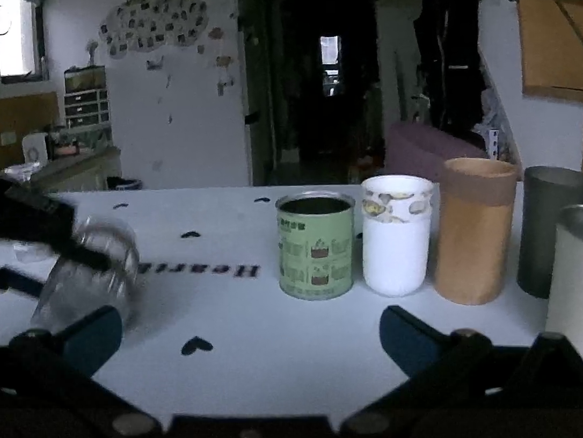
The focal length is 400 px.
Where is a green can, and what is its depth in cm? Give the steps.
Pixel: (315, 246)
Edge pixels: (278, 246), (352, 246)
Apparent size = 352 - 278 = 74 px
Real size ≈ 6.5 cm
Distance = focal length × real size / apparent size = 400 × 6.5 / 74 = 35.1 cm
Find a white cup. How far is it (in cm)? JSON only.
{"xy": [396, 232], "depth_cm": 30.6}
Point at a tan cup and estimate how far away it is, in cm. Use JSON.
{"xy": [476, 230], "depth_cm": 28.4}
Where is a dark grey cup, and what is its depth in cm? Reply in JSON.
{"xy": [548, 230], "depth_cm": 27.3}
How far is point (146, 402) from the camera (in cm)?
23.3
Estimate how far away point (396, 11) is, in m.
2.29
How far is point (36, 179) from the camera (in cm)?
205.0
